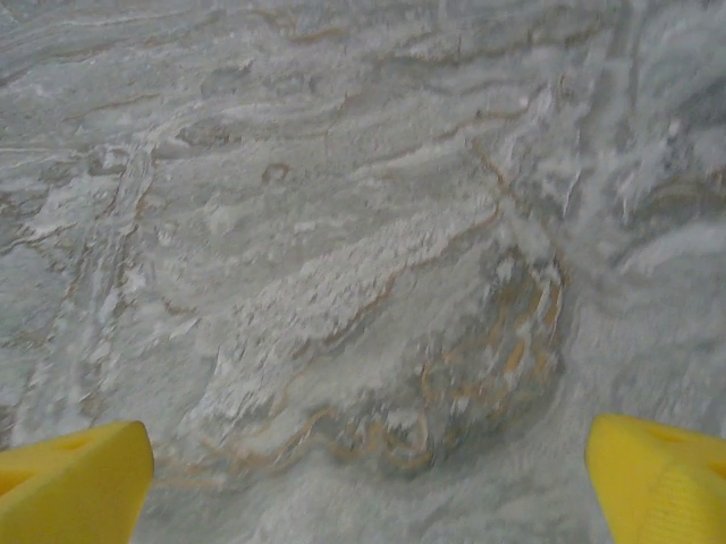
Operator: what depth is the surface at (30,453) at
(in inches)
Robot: Its depth is about 3.0 in.
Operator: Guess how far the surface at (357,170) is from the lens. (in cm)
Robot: Around 21.2 cm.
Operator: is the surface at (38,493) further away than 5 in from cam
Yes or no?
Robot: No.
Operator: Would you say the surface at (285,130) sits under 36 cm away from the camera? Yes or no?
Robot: Yes.
